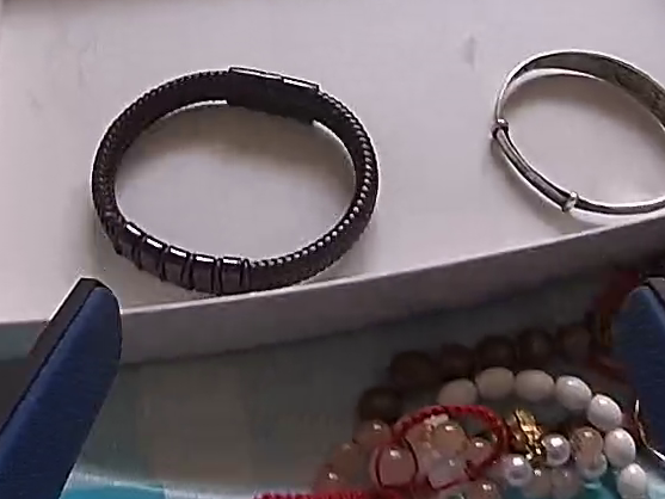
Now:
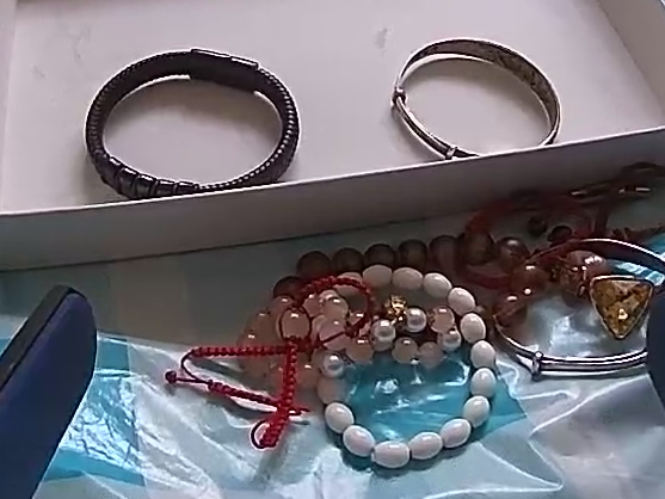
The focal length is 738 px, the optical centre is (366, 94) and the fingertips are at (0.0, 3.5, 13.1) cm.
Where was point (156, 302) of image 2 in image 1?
[202, 428]
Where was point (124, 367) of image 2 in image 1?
out of view
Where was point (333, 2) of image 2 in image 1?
[402, 4]
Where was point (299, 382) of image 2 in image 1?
out of view
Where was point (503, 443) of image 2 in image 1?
out of view
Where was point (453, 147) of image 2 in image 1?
[571, 195]
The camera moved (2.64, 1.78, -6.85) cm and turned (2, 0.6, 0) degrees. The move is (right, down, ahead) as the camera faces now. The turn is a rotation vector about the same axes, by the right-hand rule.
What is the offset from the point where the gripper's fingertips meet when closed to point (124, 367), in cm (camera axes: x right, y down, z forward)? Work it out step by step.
Same point in image 1: out of view, so can't triangulate
Estimated depth ≈ 20.2 cm
Right of the camera ≈ -7.2 cm
Down from the camera ≈ 8.2 cm
From the fingertips = (right, down, depth) − fingertips = (-7.2, 8.2, 20.2) − (0.0, 3.5, 13.1) = (-7.2, 4.7, 7.1) cm
Is that point where the fingertips would close? no
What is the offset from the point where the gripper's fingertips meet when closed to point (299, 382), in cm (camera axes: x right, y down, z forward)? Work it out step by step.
Same point in image 1: out of view, so can't triangulate
Estimated depth ≈ 20.7 cm
Right of the camera ≈ -2.0 cm
Down from the camera ≈ 8.6 cm
From the fingertips = (right, down, depth) − fingertips = (-2.0, 8.6, 20.7) − (0.0, 3.5, 13.1) = (-2.0, 5.1, 7.6) cm
Is that point where the fingertips would close? no
